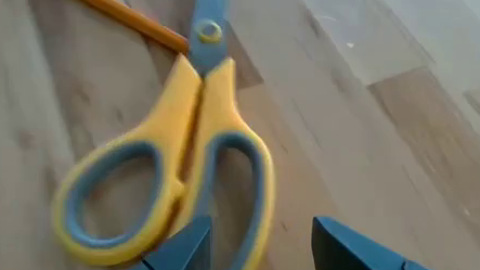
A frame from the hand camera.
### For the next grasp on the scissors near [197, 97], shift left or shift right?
It's left for the scissors near [197, 97].

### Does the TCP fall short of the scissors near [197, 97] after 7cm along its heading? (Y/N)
N

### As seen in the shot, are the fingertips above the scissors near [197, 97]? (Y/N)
N.

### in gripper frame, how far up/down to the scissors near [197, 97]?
You'd move 3.3cm up.

